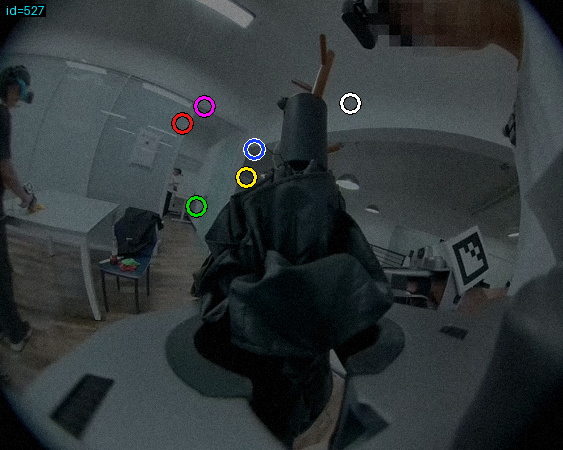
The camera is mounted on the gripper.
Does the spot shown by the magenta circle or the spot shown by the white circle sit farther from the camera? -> The spot shown by the magenta circle.
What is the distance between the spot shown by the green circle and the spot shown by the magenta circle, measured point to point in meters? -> About 2.93 metres.
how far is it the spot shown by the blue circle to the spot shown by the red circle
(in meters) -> About 1.32 metres.
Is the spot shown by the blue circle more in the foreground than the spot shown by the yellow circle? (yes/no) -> Yes.
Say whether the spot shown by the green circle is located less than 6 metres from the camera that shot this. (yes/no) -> Yes.
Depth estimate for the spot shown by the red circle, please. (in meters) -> About 1.59 metres.
